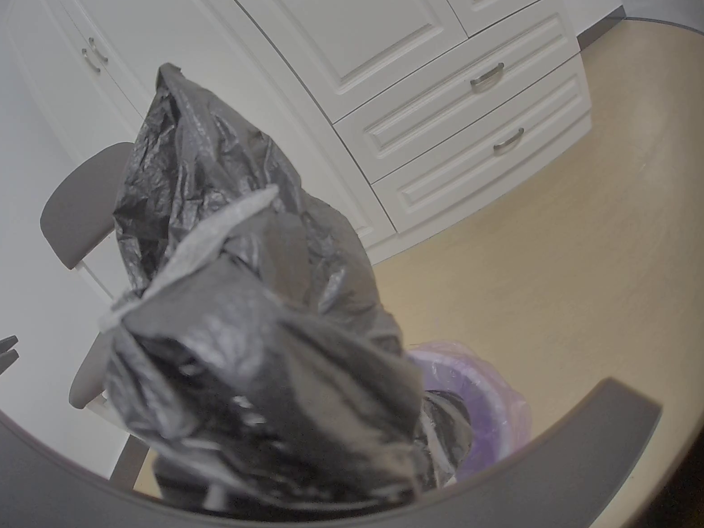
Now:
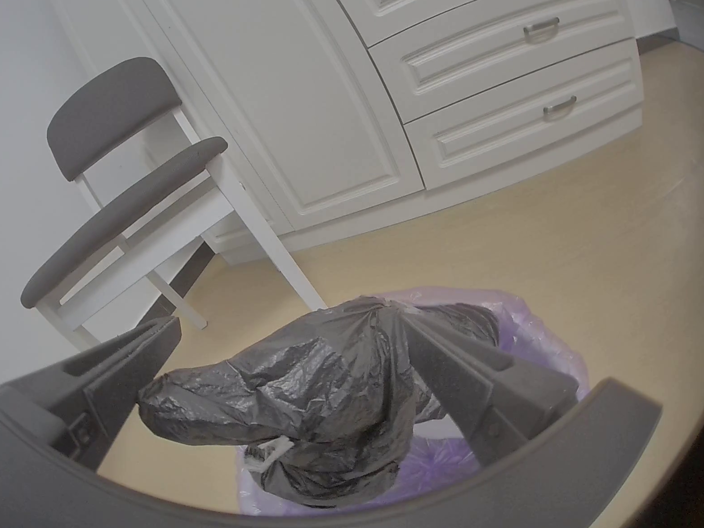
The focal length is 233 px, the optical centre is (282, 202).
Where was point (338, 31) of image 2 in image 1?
[305, 112]
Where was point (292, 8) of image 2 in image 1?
[262, 93]
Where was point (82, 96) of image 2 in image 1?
[71, 185]
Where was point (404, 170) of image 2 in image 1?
[376, 221]
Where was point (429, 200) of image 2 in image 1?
[402, 240]
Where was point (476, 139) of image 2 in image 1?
[435, 185]
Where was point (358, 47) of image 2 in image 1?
[324, 124]
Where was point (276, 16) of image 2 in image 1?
[248, 101]
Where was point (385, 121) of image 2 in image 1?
[355, 183]
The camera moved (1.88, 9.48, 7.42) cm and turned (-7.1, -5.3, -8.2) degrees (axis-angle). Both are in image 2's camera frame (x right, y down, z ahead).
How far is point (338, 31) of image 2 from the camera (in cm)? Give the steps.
Same point in image 1: (305, 112)
Lens distortion: too large to triangulate
Depth ≈ 41.3 cm
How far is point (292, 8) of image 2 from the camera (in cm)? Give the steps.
Same point in image 1: (262, 93)
Lens distortion: too large to triangulate
Depth ≈ 41.1 cm
